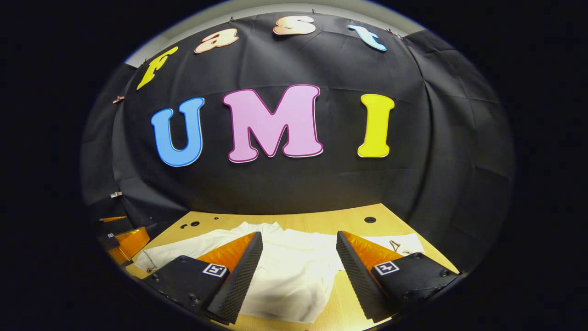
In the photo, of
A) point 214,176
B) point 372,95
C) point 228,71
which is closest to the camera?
point 228,71

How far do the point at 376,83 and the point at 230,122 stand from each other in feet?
2.080

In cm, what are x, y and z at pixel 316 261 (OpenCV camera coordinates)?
(6.5, 32.1, 36.9)

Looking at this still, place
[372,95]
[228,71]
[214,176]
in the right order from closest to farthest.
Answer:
1. [228,71]
2. [372,95]
3. [214,176]

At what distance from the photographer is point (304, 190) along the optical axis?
621 mm

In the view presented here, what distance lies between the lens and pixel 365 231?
0.472 metres

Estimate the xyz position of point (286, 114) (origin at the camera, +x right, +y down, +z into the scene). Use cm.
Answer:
(-2.9, -22.3, 49.3)

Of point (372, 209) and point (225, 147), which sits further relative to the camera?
point (372, 209)

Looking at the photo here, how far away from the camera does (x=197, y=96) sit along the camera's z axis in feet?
1.447

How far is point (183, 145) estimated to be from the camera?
1.642ft

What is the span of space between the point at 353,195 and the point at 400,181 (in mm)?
272

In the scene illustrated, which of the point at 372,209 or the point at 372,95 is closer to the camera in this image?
the point at 372,95

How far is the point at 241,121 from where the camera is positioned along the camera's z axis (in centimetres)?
48.7

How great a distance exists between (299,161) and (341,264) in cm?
43.7

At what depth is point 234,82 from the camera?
17.25 inches

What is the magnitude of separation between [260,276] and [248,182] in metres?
0.415

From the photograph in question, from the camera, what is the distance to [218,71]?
41.0 centimetres

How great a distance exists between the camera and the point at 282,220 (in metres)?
0.638

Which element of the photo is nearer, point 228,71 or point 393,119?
point 228,71

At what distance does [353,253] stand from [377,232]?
0.484 meters

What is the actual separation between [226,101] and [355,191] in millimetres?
692

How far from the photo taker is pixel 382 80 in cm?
45.0

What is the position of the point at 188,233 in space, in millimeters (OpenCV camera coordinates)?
(-504, 342, 499)
